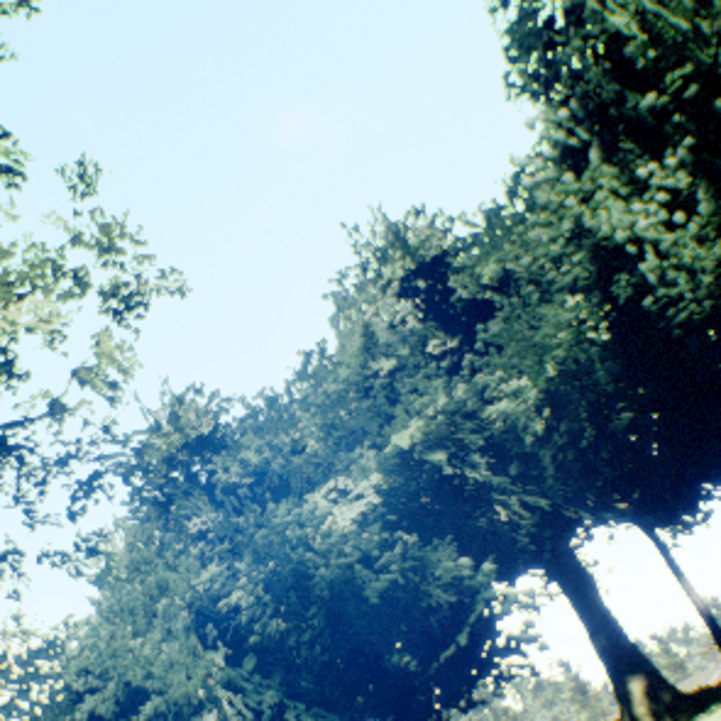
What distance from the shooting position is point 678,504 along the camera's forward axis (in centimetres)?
3791

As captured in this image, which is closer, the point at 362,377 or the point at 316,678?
the point at 316,678

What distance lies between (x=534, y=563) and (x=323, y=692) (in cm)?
1721

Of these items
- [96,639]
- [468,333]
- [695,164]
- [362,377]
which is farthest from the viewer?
[468,333]

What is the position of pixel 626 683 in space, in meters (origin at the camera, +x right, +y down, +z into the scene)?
(13.00, 16.16, 39.34)

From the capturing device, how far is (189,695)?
93.2 ft

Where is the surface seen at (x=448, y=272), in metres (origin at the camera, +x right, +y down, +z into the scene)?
(4.43, -4.49, 45.43)

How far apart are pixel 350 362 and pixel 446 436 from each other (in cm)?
613

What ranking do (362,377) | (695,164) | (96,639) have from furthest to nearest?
(362,377), (96,639), (695,164)

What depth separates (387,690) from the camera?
2919 centimetres

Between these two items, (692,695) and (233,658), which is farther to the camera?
(692,695)

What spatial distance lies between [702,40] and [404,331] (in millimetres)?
22349

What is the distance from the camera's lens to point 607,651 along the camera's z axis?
40192 mm

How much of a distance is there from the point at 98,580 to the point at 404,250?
22.6 meters

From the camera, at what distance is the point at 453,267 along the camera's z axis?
43.7 metres

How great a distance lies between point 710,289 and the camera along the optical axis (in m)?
19.7

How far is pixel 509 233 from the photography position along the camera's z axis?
4148 cm

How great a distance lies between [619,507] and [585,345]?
1212 cm

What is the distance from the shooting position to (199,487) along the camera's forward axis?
35613mm

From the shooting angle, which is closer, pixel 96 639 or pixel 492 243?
pixel 96 639

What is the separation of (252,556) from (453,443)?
10.0 meters

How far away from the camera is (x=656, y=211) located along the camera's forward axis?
20266mm

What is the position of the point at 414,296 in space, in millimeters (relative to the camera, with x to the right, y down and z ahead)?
(2625, -3228, 45413)
